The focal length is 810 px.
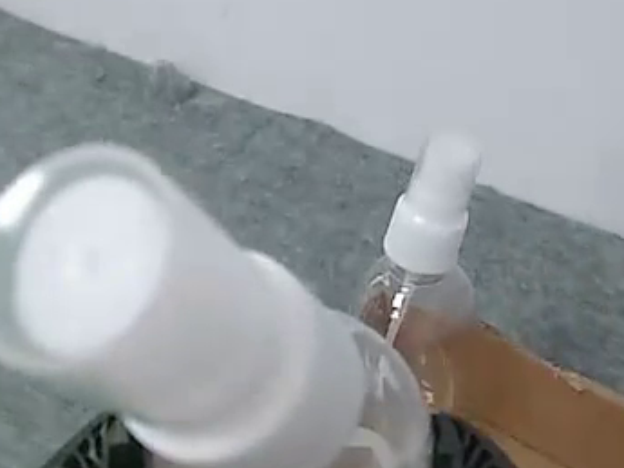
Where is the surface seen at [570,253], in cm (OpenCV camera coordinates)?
(13.9, 1.1, 43.8)

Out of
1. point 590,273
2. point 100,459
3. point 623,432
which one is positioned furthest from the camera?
point 590,273

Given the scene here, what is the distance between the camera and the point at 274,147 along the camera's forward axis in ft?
1.68

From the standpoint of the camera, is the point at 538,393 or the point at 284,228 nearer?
the point at 538,393

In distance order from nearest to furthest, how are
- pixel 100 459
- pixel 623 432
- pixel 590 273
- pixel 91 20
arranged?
pixel 100 459 < pixel 623 432 < pixel 590 273 < pixel 91 20

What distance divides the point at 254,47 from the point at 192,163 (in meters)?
0.10

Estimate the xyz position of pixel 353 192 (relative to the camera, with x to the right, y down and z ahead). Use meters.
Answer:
(0.025, -0.024, 0.480)

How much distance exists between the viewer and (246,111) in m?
0.55

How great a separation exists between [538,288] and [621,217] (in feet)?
0.27

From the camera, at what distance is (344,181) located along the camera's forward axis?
1.599 feet

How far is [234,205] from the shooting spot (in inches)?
18.33

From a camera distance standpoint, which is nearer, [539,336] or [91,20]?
[539,336]

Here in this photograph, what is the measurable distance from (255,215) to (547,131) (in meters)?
0.17

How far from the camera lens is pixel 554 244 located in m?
0.44

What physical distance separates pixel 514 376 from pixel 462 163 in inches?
4.28

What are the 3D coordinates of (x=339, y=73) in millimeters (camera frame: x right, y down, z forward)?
(17, -101, 517)

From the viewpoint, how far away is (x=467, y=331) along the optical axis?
0.33m

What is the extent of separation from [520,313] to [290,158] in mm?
175

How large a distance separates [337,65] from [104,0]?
194 millimetres

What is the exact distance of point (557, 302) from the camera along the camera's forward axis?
411 millimetres

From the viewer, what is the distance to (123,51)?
61.3cm

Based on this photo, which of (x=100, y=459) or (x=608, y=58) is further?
(x=608, y=58)

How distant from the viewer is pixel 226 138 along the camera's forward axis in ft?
1.70
